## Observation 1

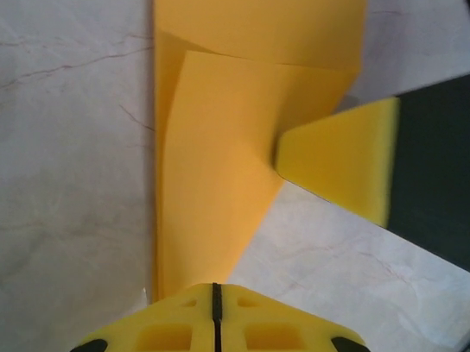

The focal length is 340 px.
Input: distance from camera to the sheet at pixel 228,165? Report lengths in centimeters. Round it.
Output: 11 centimeters
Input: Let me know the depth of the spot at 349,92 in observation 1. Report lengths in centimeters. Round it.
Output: 14 centimeters
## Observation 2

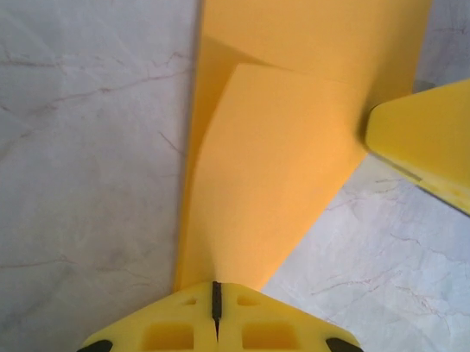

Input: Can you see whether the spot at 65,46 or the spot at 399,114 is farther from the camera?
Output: the spot at 399,114
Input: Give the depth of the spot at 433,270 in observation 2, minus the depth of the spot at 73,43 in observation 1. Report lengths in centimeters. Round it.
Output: 12 centimeters
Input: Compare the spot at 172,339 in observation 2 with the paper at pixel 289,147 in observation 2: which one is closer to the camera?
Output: the spot at 172,339 in observation 2
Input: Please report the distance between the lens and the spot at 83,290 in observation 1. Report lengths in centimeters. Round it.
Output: 8 centimeters
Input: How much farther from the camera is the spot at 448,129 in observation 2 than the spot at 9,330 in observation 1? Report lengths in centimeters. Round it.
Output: 2 centimeters
